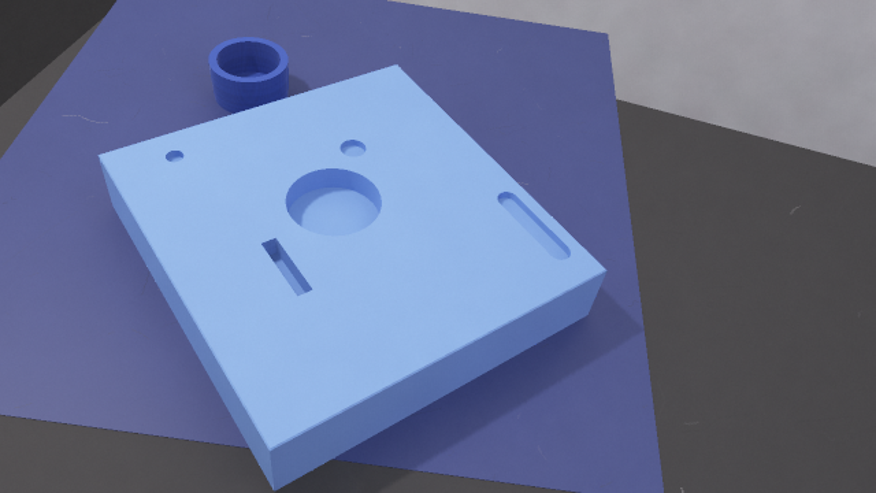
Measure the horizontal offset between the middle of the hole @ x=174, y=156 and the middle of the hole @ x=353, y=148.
7.0 centimetres.
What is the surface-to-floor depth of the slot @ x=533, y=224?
0.3 centimetres.
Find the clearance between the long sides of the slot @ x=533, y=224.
0.9 centimetres.
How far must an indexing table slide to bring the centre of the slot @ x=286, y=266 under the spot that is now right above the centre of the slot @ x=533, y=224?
9.5 centimetres.
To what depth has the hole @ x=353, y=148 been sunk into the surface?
0.3 centimetres.
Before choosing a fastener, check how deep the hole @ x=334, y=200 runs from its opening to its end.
1.0 centimetres.
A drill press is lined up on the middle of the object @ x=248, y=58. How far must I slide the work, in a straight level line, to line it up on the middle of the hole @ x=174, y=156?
8.1 centimetres.
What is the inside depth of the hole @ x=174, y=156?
0.3 centimetres.
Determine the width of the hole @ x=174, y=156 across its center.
0.7 centimetres.
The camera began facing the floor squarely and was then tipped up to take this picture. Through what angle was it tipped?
42°.
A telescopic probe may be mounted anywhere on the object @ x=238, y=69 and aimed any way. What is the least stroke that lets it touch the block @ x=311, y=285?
2.5 centimetres.
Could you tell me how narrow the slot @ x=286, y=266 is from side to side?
0.6 centimetres.
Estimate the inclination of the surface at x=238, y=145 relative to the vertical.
90°.
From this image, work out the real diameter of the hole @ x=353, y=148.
1.1 centimetres.
